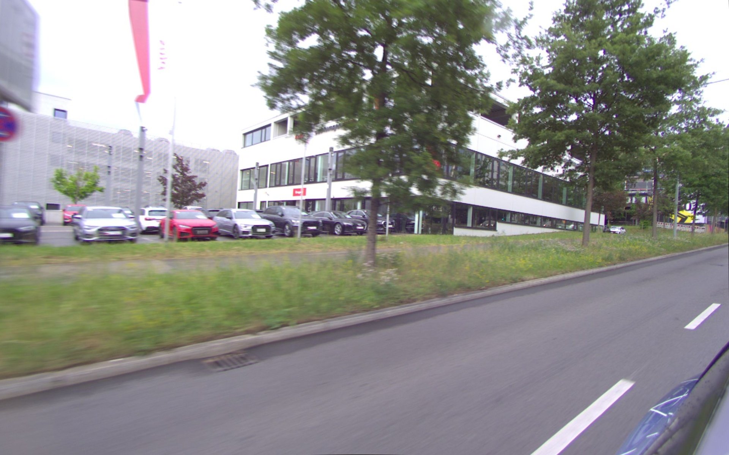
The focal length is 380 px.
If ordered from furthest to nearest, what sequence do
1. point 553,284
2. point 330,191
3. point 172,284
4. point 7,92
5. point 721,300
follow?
point 330,191
point 553,284
point 721,300
point 172,284
point 7,92

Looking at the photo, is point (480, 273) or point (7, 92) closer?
point (7, 92)

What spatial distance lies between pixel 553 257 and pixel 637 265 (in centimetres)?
423

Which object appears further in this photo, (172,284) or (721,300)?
(721,300)

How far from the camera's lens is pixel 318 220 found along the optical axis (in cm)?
2049

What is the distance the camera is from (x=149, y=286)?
5.48m

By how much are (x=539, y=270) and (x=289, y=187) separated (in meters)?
30.7

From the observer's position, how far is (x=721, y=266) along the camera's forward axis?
557 inches

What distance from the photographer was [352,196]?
7.99 m

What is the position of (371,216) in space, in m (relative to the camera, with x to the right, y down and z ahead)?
(0.27, -0.14, 8.22)

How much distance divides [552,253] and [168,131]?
14.0 m

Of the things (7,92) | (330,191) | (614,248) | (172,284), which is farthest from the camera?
(330,191)

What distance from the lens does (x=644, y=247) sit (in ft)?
63.3

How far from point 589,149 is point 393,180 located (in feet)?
47.1

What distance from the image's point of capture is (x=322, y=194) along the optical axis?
33.4 m

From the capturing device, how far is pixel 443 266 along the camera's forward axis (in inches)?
375

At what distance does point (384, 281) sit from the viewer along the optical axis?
7768mm

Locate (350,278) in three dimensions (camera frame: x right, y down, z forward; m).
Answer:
(-0.19, 1.07, 7.50)

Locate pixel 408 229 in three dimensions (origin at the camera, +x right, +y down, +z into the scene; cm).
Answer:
(361, 43, 2762)

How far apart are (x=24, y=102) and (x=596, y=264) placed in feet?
48.2

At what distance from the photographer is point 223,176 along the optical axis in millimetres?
59129

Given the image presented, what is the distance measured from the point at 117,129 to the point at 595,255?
55.9 metres

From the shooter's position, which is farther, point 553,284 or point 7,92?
point 553,284
